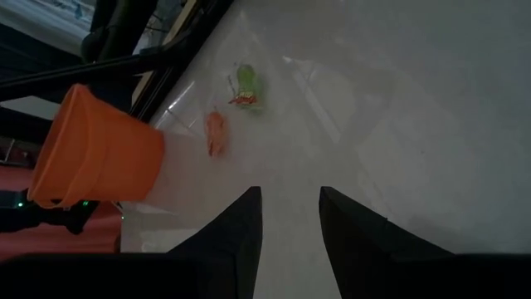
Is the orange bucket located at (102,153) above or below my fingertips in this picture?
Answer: above
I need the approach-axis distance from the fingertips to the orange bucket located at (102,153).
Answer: approx. 0.174m
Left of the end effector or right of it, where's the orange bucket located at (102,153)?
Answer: left
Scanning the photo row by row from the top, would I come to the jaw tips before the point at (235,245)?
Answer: yes
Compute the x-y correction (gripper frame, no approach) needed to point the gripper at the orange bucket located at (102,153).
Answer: 0.190m to the left; 0.048m down
